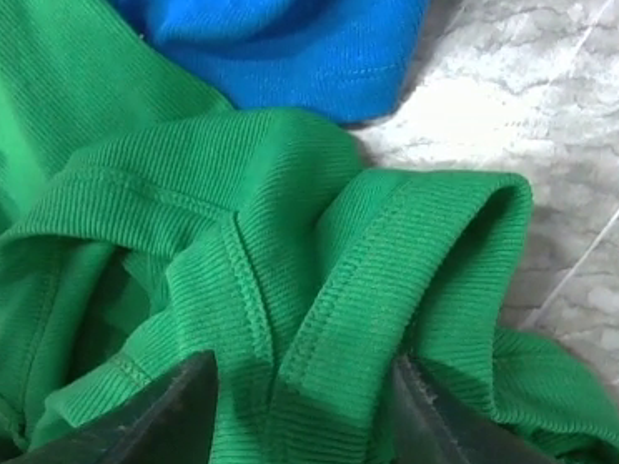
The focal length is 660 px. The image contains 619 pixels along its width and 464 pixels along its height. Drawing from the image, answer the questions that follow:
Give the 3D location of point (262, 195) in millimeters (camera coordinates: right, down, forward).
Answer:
(-12, -9, 172)

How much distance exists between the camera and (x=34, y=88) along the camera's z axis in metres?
0.23

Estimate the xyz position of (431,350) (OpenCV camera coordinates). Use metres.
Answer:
(0.029, 0.028, 0.151)

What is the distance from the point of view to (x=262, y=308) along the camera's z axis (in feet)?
0.51

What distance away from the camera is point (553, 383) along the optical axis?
0.517 ft

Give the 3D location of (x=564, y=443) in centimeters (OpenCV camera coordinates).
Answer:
(6.3, 5.2, 15.5)

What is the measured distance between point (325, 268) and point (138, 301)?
76mm

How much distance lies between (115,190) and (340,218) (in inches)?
2.87

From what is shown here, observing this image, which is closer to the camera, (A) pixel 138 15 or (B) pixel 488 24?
(B) pixel 488 24

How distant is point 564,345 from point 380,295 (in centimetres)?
7.3

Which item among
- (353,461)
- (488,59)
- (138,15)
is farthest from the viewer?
(138,15)

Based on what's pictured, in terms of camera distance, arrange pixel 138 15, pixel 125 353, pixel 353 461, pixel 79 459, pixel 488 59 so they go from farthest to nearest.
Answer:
pixel 138 15 → pixel 488 59 → pixel 125 353 → pixel 353 461 → pixel 79 459

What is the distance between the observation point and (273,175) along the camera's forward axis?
17.6 cm

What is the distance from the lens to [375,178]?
178 mm

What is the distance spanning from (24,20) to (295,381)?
162 millimetres

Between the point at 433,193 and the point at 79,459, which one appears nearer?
the point at 79,459

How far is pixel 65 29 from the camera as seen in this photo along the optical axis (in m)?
0.23

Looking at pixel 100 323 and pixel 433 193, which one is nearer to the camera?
pixel 433 193

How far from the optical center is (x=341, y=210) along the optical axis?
0.18 metres

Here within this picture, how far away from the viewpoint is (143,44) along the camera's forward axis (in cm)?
21.8

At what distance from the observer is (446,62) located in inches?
7.93

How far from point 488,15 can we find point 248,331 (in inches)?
4.63

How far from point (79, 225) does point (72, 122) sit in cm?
4.5
